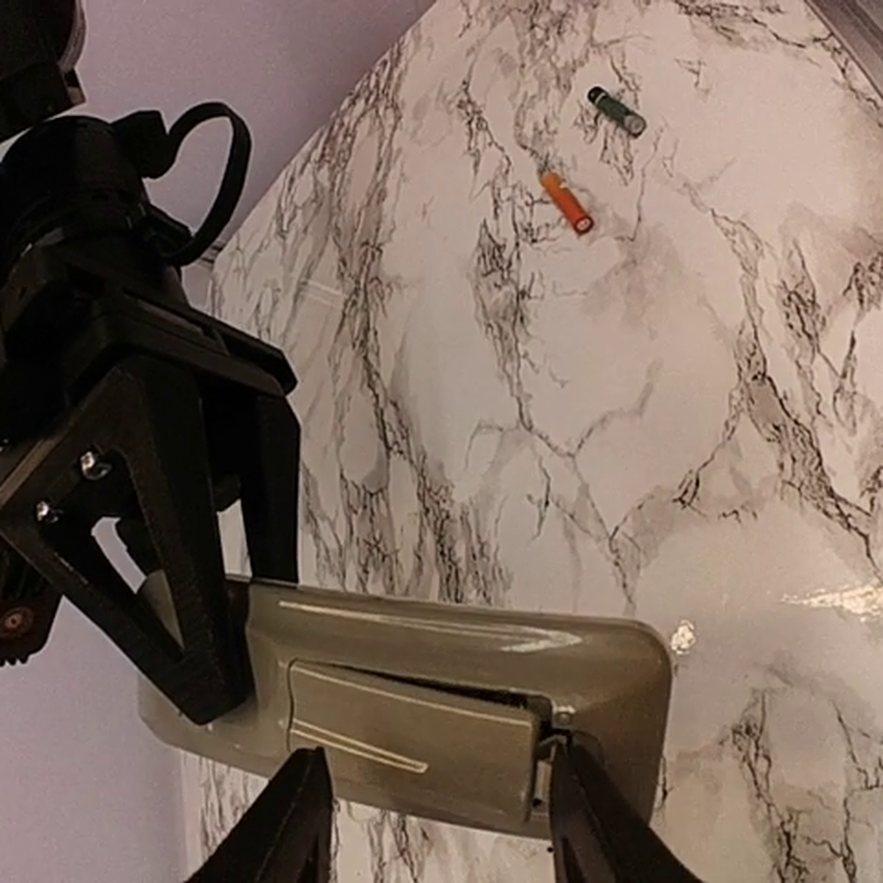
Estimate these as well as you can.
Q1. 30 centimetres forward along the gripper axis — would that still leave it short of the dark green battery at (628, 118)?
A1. no

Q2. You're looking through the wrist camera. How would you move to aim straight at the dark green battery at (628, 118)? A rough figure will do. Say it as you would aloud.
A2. right: nine centimetres / up: thirteen centimetres

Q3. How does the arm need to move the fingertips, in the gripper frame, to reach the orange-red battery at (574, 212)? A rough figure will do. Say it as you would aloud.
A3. right: six centimetres / up: eight centimetres / forward: twenty-three centimetres

